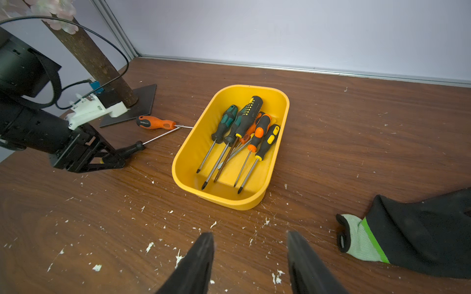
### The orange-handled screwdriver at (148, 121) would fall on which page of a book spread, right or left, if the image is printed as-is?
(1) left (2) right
(1) left

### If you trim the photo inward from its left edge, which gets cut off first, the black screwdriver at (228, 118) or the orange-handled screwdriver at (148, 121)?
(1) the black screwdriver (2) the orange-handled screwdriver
(2) the orange-handled screwdriver

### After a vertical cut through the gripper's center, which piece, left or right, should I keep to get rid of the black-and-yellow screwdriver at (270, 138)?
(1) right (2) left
(2) left

